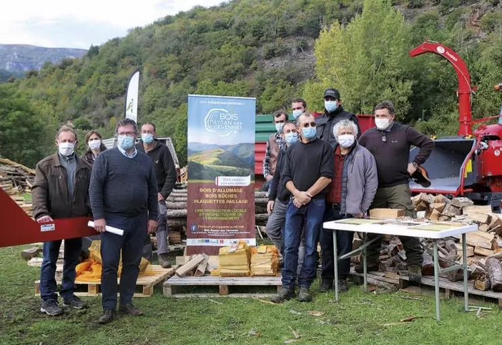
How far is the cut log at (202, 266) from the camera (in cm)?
600.8
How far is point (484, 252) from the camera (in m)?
6.13
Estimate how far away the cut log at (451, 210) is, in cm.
907.0
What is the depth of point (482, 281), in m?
4.86
